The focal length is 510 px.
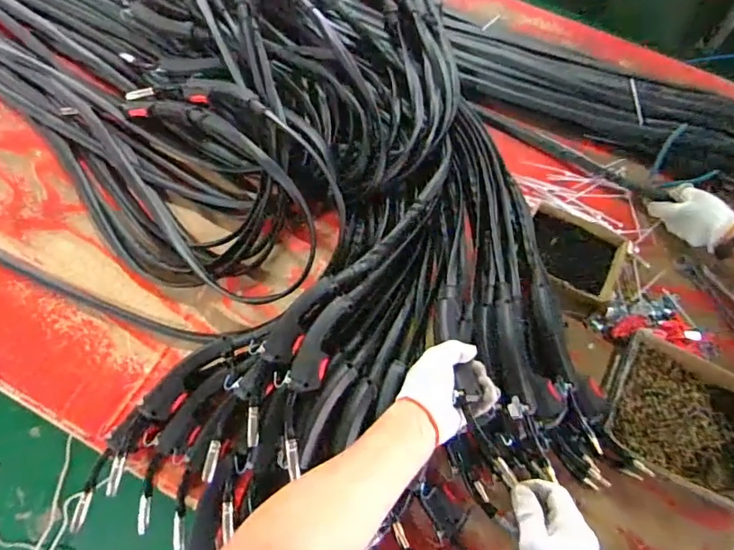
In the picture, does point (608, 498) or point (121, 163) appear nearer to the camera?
point (608, 498)

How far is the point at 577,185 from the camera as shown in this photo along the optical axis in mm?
981

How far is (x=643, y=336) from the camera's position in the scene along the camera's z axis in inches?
32.78

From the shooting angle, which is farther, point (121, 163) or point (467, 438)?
point (121, 163)

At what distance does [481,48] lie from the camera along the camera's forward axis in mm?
1083

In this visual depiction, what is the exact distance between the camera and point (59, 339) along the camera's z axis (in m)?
0.849

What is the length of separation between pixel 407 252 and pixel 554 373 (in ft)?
0.982

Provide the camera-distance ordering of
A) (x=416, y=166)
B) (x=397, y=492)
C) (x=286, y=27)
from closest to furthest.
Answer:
1. (x=397, y=492)
2. (x=416, y=166)
3. (x=286, y=27)

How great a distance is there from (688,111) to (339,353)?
2.546 feet

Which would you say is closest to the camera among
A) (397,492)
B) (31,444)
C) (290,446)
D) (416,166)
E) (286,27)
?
(397,492)

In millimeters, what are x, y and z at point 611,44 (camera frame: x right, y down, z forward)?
(538, -510, 1121)

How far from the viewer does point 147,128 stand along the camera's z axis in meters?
0.952

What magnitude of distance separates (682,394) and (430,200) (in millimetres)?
517

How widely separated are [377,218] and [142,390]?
1.581 feet

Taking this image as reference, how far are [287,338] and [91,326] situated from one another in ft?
1.202

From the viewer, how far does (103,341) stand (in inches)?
33.62

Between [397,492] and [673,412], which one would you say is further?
[673,412]

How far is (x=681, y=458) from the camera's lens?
80.9 centimetres

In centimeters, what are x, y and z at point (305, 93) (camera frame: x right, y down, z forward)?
(-11.8, -34.5, 95.6)

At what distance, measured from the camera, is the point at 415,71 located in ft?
3.148

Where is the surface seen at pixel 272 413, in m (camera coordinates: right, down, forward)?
(-0.137, 0.199, 0.731)

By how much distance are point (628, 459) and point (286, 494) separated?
0.548 meters

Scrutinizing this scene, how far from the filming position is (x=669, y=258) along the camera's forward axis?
3.125 feet
